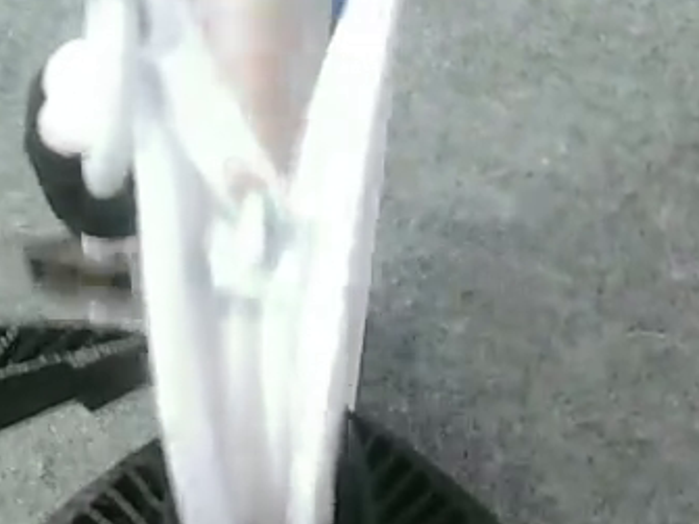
The spot at pixel column 539, row 143 is how far from the camera?
329 mm
does the spot at pixel column 32, row 522 sit further than 500 mm away from the lens
Yes or no?
No
camera to the spot at pixel column 301, row 464 distance pls
120 mm
Give me the range from the camera to the spot at pixel column 218, row 372.
116 mm
